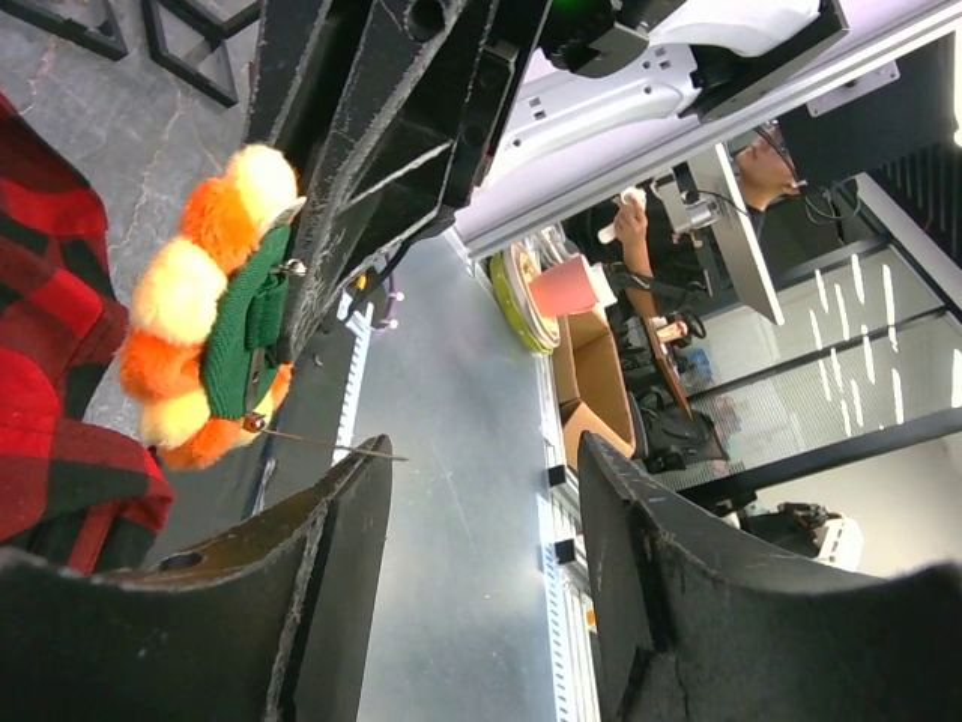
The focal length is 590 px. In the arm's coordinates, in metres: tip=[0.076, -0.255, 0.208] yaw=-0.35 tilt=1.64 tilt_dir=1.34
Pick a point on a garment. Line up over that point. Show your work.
Garment: at (84, 495)
Where the gripper would land: (30, 619)
Gap right in the image ≈ -0.018 m, after correcting for the viewing angle (in raw pixels, the point is right of the landing spot)
Gap up in the image ≈ 0.034 m
Image right, in the arm's axes = (cos(yaw), sin(yaw)) = (cos(-0.35), sin(-0.35)) = (0.939, -0.343)
Image up, in the arm's axes = (-sin(yaw), cos(yaw)) = (0.343, 0.939)
Move = gap right × image right + gap up × image up = -0.018 × (0.939, -0.343) + 0.034 × (0.343, 0.939) = (-0.005, 0.038) m
Goal = tip + move = (0.076, -0.255) + (-0.005, 0.038) = (0.071, -0.217) m
Distance to move = √((-0.005)² + 0.038²) = 0.038 m
Lined up before moving (within 0.02 m)? 0.038 ≥ 0.02, so no
